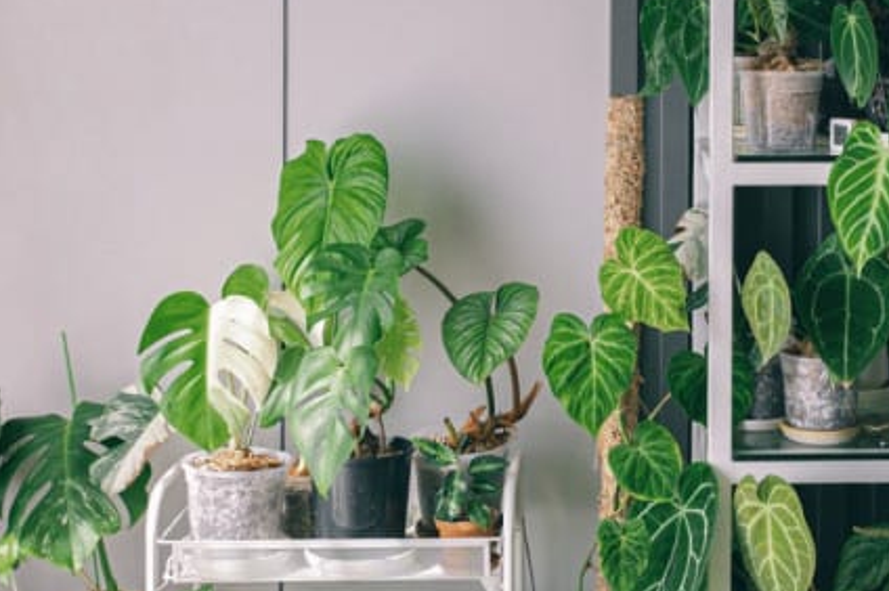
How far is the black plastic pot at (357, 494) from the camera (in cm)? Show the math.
Edge pixels: (395, 437), (394, 537)
Physical span ≈ 16.0 cm
Apparent span = √((395 − 394)² + (537 − 437)²) = 100 px
Focal length ≈ 1690 px
Distance from the camera = focal length × physical span ÷ apparent span = 1690 × 16.0 ÷ 100 = 270.4 cm
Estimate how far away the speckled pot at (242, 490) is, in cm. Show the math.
Edge pixels: (182, 470), (289, 470)
Physical span ≈ 16.9 cm
Apparent span = 289 − 182 = 107 px
Distance from the camera = focal length × physical span ÷ apparent span = 1690 × 16.9 ÷ 107 = 266.9 cm
